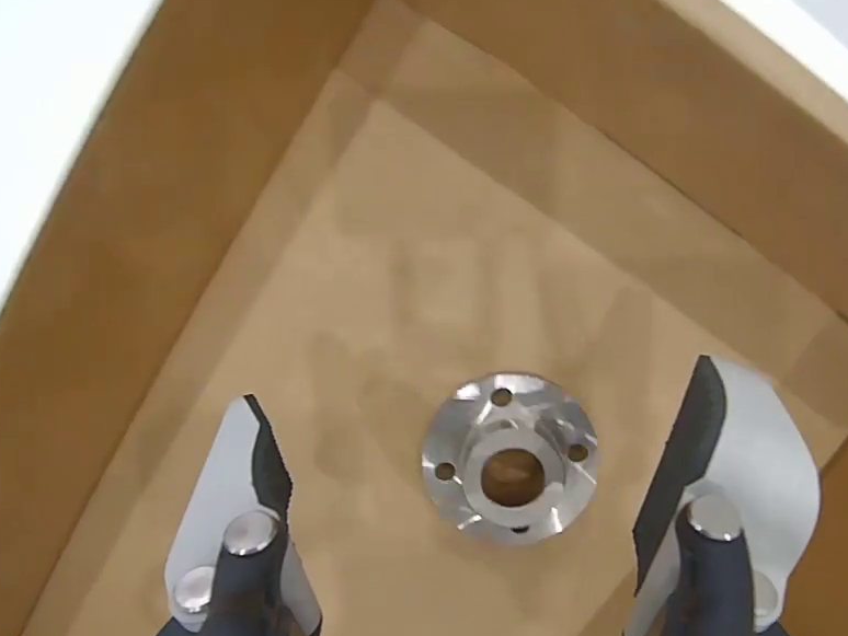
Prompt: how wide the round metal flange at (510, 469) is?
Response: 55 millimeters

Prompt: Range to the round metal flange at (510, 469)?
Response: 168 millimeters

